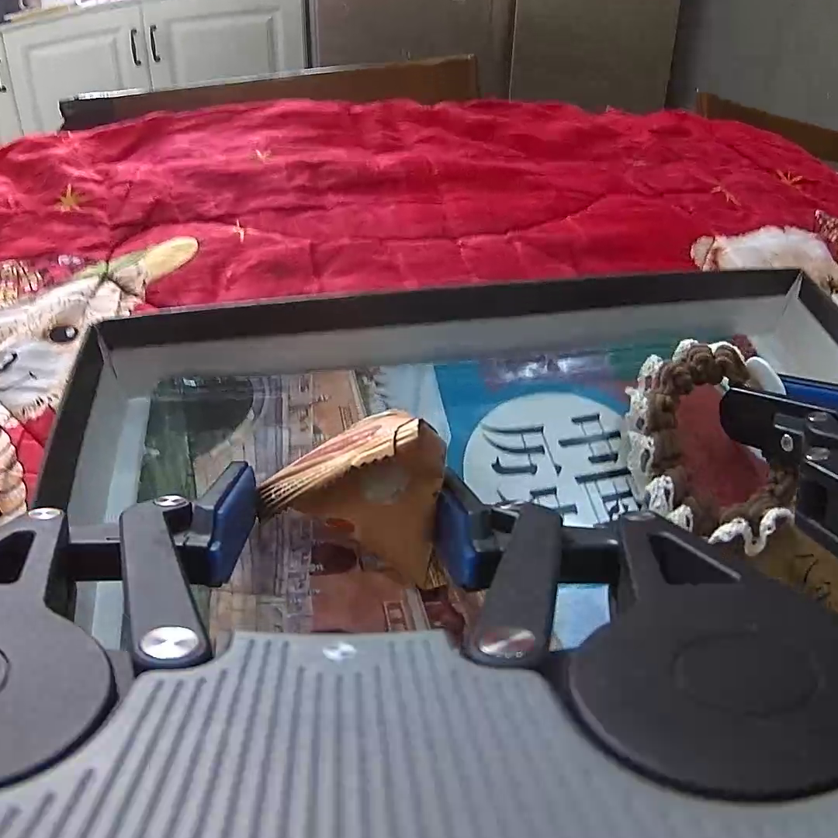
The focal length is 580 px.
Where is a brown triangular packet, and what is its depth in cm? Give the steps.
Pixel: (375, 479)
Edges: (350, 533), (402, 412)
Apparent size = √((402 - 350)² + (533 - 412)²) = 132 px
Real size ≈ 3.3 cm
Depth = focal length · real size / apparent size = 580 · 3.3 / 132 = 14.5 cm
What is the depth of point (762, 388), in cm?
16.3
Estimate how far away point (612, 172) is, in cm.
37.1
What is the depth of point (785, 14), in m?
0.809
